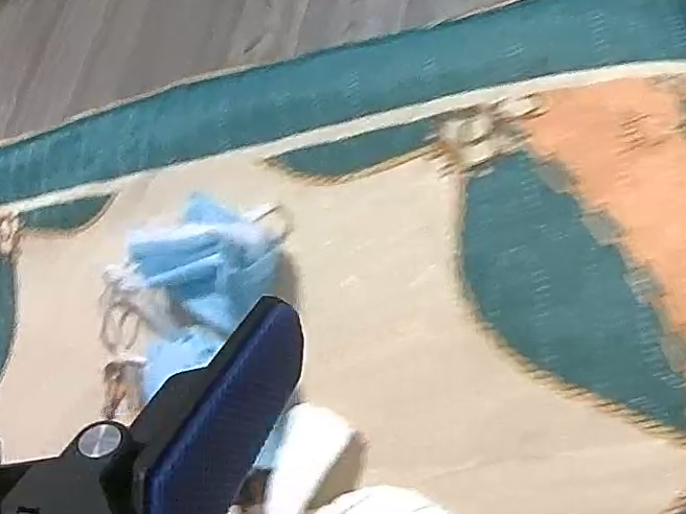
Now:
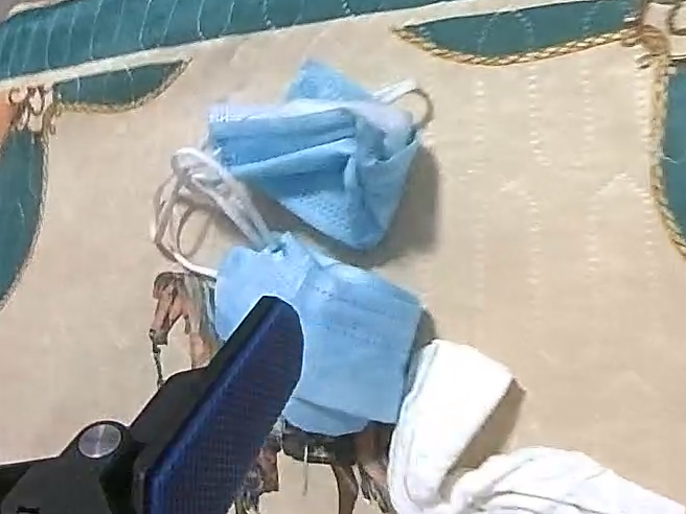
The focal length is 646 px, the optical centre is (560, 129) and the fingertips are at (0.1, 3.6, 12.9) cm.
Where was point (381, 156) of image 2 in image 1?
[242, 265]
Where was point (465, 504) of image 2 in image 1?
out of view
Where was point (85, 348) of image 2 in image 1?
[56, 426]
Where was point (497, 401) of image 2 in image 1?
[342, 449]
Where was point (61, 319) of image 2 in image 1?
[36, 405]
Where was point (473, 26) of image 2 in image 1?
[315, 154]
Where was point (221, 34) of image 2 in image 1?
[138, 170]
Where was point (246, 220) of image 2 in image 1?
[160, 319]
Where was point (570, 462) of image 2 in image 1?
[403, 497]
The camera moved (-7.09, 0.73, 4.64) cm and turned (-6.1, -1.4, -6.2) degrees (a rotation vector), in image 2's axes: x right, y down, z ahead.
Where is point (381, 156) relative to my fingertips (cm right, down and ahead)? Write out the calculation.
Match in image 1: (242, 265)
Lens distortion: too large to triangulate
Estimated depth ≈ 20.1 cm
Right of the camera = (x - centre x) * depth / focal length = (381 - 560) * 20.1 / 646 = -5.6 cm
Down from the camera = (y - centre y) * depth / focal length = (156 - 129) * 20.1 / 646 = 0.8 cm
From the fingertips = (right, down, depth) - fingertips = (-5.6, 0.8, 20.1) - (0.1, 3.6, 12.9) = (-5.7, -2.8, 7.2) cm
Between the fingers? no
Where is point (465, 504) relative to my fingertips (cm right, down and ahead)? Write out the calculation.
Match in image 1: out of view, so can't triangulate
Estimated depth ≈ 16.9 cm
Right of the camera ≈ -2.8 cm
Down from the camera ≈ 11.3 cm
From the fingertips = (right, down, depth) - fingertips = (-2.8, 11.3, 16.9) - (0.1, 3.6, 12.9) = (-2.9, 7.7, 4.0) cm
Between the fingers? no
